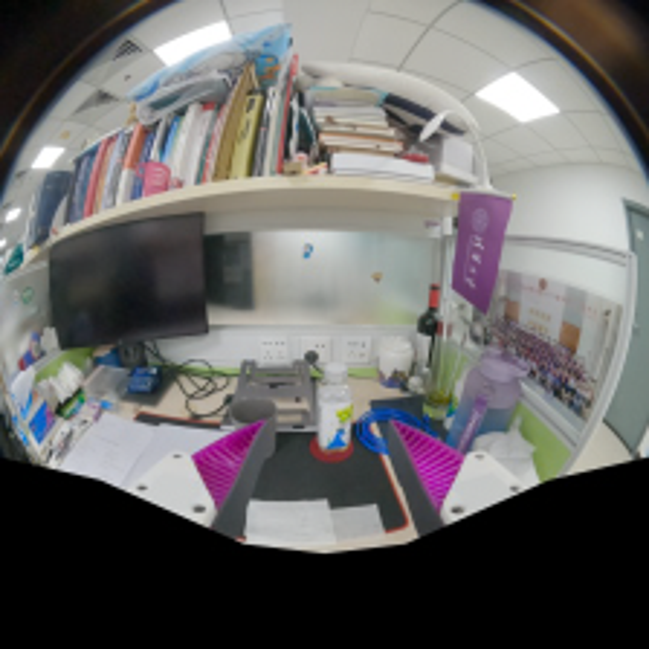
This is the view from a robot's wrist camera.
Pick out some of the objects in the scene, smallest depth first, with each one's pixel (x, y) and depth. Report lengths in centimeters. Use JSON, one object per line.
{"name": "white paper sheet", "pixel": [268, 522], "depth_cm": 28.1}
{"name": "white paper sheet", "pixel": [349, 522], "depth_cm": 28.8}
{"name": "purple pennant flag", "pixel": [482, 218], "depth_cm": 33.7}
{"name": "book", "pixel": [198, 146], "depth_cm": 37.5}
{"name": "book", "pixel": [247, 128], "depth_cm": 37.6}
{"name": "black desk mat", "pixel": [360, 479], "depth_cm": 37.7}
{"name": "white paper sheet", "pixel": [166, 438], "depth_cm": 41.7}
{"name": "white plastic bottle", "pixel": [334, 395], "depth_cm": 41.9}
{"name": "blue cable coil", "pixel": [378, 415], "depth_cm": 54.2}
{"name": "white jar", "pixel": [395, 352], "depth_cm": 61.4}
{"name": "dark wine bottle", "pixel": [427, 325], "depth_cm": 64.1}

